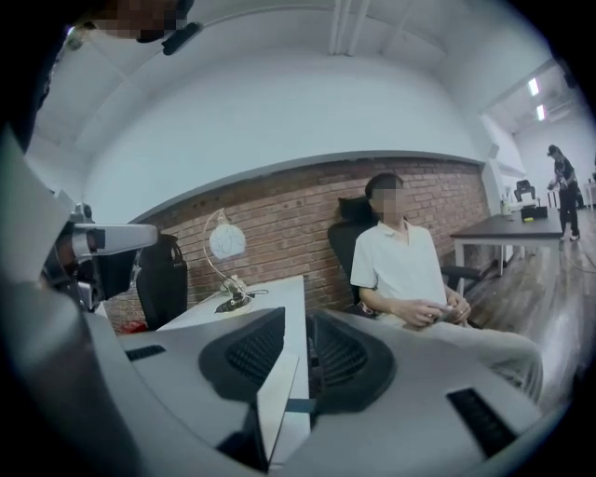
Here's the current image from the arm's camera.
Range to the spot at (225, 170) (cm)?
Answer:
I'd estimate 73.2cm.
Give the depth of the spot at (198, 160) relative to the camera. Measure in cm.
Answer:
The camera is 73.0cm from the spot at (198, 160).
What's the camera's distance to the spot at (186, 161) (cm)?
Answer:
About 72.9cm from the camera.
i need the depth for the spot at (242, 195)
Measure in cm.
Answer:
Roughly 86.6cm.
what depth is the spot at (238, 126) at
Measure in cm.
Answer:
It's about 74.0cm away.
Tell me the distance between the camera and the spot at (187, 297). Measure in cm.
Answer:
Depth: 85.3cm.
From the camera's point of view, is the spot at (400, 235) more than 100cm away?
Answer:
no
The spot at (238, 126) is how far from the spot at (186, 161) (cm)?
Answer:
Approximately 42.5cm.
